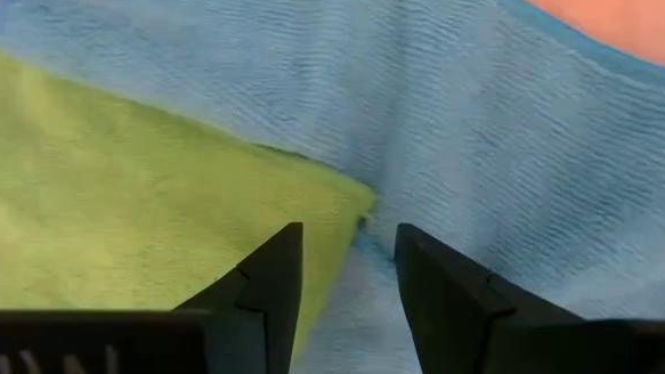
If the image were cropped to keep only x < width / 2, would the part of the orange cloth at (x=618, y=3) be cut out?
yes
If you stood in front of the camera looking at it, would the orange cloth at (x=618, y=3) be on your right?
no
